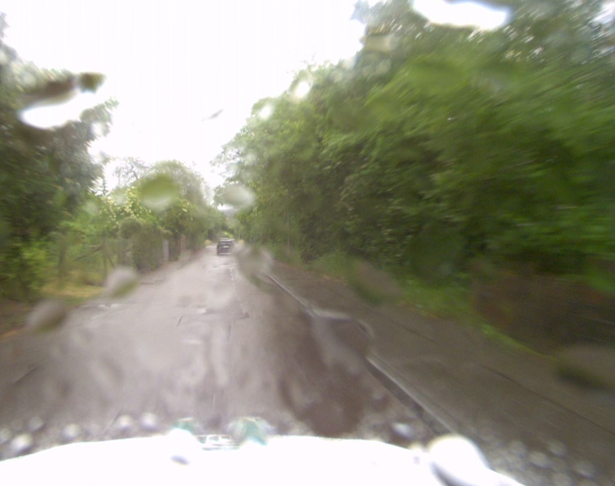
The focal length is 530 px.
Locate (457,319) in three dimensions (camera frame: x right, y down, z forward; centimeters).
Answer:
(202, 106, 804)

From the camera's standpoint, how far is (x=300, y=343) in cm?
751

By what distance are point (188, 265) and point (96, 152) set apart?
1772cm

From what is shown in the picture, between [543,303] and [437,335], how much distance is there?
61.2 inches

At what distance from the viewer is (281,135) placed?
17337 millimetres

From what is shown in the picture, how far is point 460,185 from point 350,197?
15.9ft

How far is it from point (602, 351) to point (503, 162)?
2.32 m

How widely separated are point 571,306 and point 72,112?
976 centimetres

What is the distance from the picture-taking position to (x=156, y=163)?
5143cm

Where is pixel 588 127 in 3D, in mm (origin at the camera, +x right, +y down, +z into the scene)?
(2625, -1109, 5695)

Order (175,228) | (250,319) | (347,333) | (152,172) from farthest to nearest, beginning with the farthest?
(152,172)
(175,228)
(250,319)
(347,333)

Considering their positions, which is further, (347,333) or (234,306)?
(234,306)

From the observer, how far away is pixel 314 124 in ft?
49.5

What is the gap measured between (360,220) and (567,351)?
7557 millimetres

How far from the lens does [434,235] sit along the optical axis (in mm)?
10344

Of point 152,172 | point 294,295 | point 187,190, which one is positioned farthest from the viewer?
point 187,190

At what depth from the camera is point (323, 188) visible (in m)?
14.0

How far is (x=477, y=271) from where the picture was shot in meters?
7.65

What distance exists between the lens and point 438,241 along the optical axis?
1002 cm

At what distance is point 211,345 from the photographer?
7.36 metres

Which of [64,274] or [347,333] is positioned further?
[64,274]

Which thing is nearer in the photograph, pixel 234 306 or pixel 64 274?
pixel 234 306

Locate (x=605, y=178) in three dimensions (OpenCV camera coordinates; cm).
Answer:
(304, -68, 626)
